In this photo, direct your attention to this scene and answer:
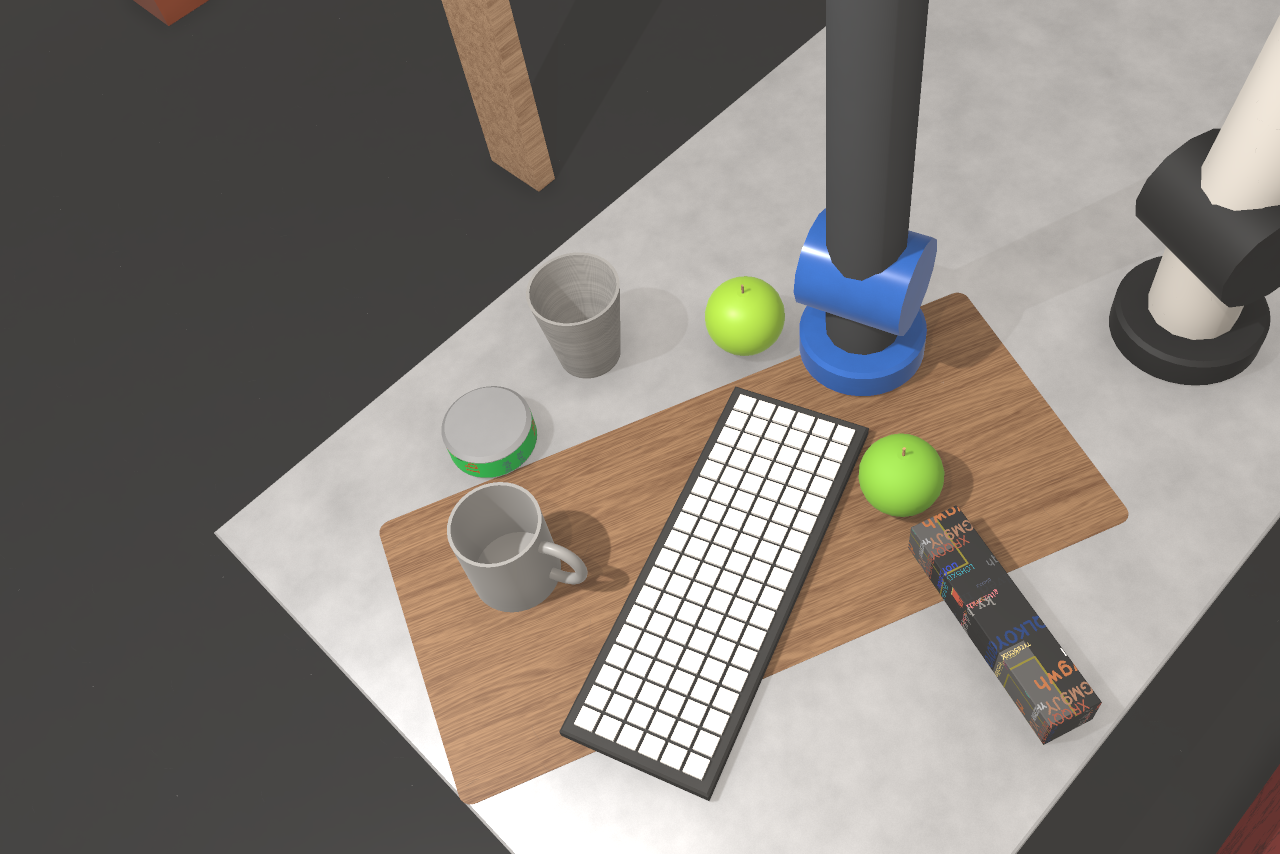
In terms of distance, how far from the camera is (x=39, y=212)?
99.22 inches

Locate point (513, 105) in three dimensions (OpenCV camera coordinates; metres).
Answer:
(-0.235, -0.598, 2.176)

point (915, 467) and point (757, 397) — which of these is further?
point (757, 397)

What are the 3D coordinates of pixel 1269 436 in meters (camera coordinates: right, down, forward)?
(0.542, 0.008, 1.008)

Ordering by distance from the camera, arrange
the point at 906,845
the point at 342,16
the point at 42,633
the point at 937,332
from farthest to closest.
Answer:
the point at 342,16 → the point at 42,633 → the point at 937,332 → the point at 906,845

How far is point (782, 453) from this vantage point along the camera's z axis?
3.410ft

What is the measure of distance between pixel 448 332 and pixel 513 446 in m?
1.173

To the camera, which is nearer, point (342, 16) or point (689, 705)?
point (689, 705)

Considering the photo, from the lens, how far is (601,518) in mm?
1046

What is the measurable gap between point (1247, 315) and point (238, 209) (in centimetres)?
200.4

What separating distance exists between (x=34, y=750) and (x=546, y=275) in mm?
1306

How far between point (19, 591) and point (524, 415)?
4.453ft

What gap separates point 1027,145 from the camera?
4.027ft

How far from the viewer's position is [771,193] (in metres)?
1.236

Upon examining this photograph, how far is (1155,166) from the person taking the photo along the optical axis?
119.0 cm

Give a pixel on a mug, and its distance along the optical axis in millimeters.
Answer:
(500, 537), 1044 millimeters

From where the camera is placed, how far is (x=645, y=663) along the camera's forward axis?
3.109 feet

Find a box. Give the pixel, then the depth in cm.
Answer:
[1003,625], 90.5 cm

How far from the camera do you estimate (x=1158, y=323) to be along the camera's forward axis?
104.2 cm
